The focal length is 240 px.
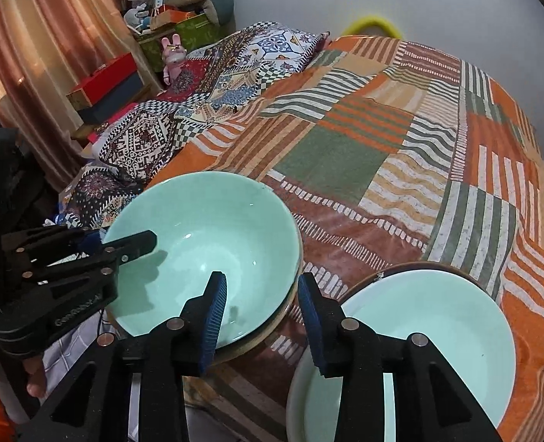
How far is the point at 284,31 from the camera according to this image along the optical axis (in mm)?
559

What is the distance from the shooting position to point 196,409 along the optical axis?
0.150 m

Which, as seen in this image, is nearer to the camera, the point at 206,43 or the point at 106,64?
the point at 106,64

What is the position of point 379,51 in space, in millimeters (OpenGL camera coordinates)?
(313, 478, -494)

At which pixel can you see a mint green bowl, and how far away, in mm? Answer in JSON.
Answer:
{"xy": [205, 244], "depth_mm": 176}

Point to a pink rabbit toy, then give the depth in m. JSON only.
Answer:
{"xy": [174, 55], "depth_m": 0.668}

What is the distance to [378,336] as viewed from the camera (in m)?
0.073

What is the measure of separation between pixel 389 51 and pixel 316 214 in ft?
2.036

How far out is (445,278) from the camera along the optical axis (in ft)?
0.487

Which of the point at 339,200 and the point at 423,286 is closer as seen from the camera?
the point at 423,286

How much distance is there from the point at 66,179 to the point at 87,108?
2.781 feet

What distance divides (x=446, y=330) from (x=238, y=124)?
427 mm

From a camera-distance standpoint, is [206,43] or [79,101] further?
[206,43]

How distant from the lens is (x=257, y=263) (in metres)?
0.157

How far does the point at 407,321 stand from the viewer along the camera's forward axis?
0.146 m

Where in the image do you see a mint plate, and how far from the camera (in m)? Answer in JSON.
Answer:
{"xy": [439, 332], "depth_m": 0.136}

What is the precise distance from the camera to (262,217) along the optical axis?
0.546 ft

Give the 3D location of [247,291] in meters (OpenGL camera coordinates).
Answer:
(-0.015, -0.045, -0.147)

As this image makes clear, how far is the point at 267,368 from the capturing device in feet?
0.507

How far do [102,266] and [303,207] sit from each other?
18.6cm
